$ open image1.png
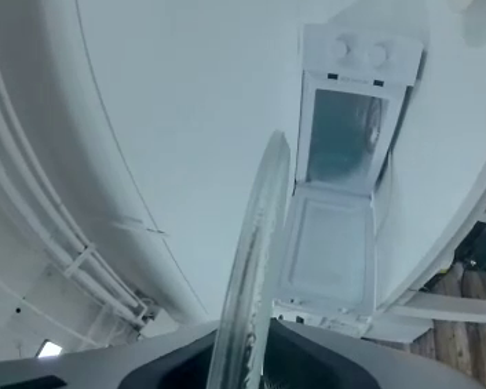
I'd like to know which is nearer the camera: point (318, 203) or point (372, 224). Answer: point (372, 224)
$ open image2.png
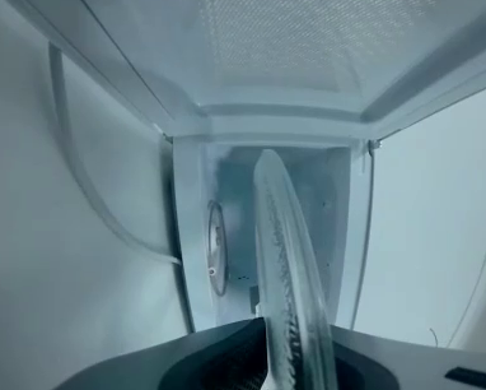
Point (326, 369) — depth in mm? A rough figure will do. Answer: 54
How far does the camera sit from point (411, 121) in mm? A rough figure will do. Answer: 127
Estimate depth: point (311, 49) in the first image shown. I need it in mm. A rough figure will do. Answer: 380
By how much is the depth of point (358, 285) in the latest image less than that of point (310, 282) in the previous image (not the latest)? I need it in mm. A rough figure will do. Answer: 229
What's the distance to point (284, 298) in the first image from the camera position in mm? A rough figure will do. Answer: 421
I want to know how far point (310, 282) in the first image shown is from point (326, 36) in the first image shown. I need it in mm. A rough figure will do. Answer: 531
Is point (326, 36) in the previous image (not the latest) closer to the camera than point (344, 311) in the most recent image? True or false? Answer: False
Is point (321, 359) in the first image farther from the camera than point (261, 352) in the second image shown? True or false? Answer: False
